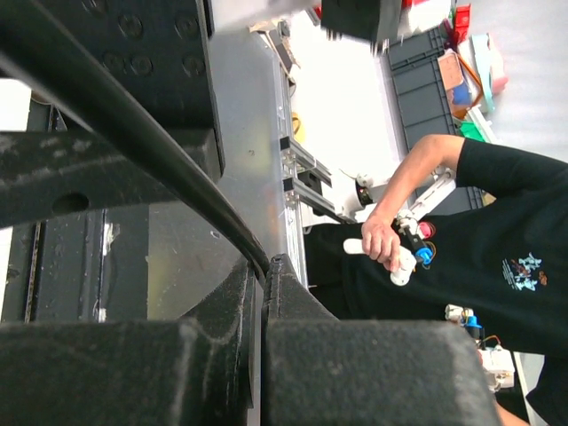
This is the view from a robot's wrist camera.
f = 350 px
depth at the point at [149, 199] (centimetres): 10.9
depth at the point at [526, 101] (centimetres): 218.6
depth at the point at [463, 244] (centimetres): 78.8
